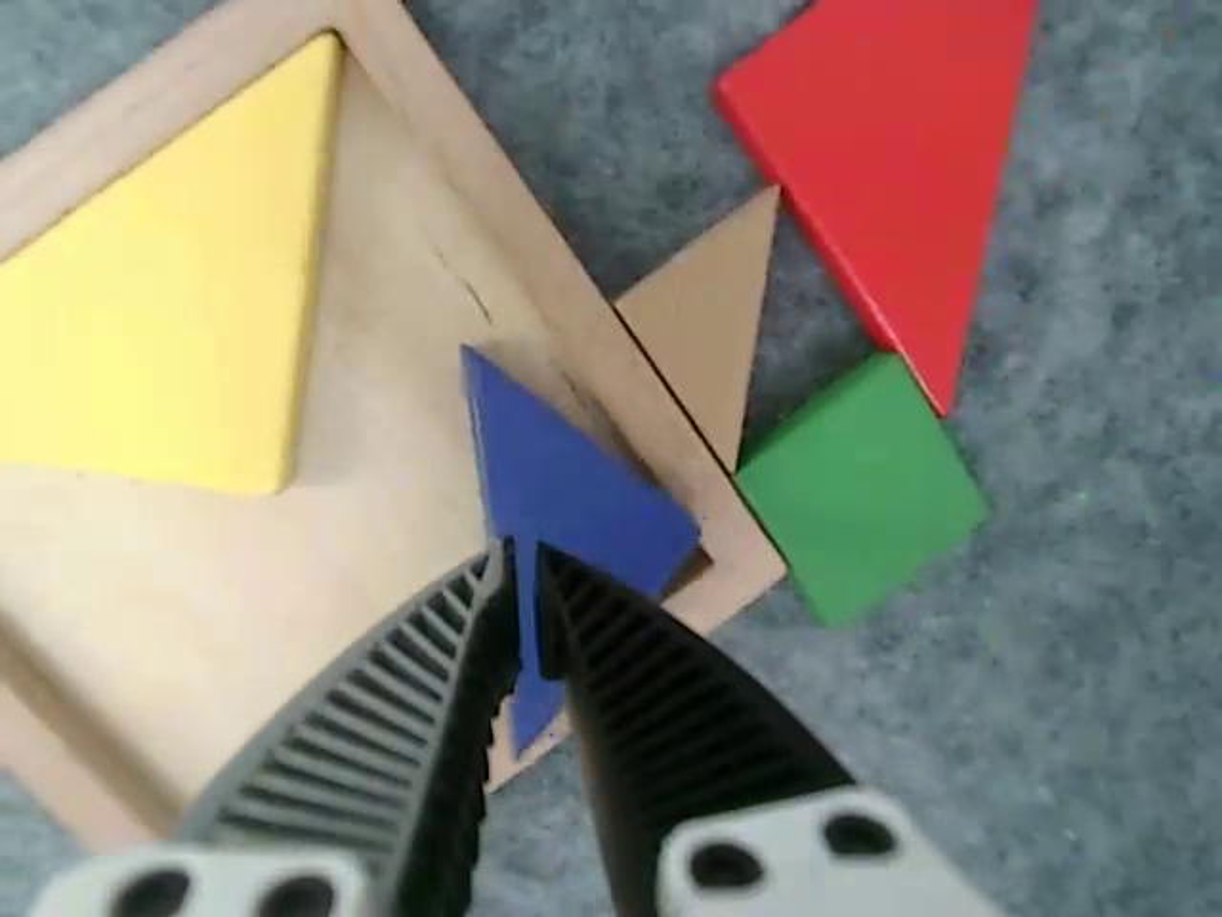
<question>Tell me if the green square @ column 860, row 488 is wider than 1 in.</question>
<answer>Yes</answer>
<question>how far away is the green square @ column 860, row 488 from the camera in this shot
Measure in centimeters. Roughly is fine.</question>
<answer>16 cm</answer>
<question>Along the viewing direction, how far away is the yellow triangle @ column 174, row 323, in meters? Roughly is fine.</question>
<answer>0.13 m</answer>
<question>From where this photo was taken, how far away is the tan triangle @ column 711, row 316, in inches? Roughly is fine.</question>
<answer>6 in</answer>
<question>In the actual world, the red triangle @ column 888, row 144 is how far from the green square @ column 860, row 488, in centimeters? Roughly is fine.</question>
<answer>6 cm</answer>
